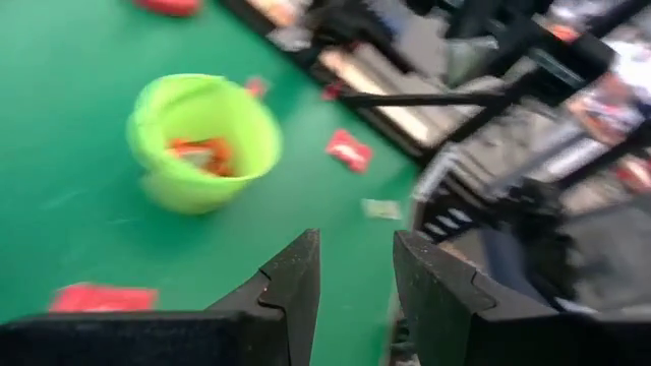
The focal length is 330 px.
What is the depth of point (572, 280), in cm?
145.1
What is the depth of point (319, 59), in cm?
72.6
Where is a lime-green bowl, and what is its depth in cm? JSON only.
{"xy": [195, 107], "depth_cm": 41.4}
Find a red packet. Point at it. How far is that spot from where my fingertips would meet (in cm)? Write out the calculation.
Where the fingertips would meet: at (359, 243), depth ≈ 11.0 cm
Red packet: at (351, 151), depth ≈ 66.5 cm
Ahead = object depth - fingertip depth = 66.5 - 11.0 = 55.5 cm
Right of the fingertips ≈ 3.6 cm
Down from the fingertips ≈ -8.8 cm
Distance = sqrt(ahead^2 + right^2 + down^2) = sqrt(55.5^2 + 3.6^2 + (-8.8)^2) = 56.3 cm
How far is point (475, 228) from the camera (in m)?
0.849
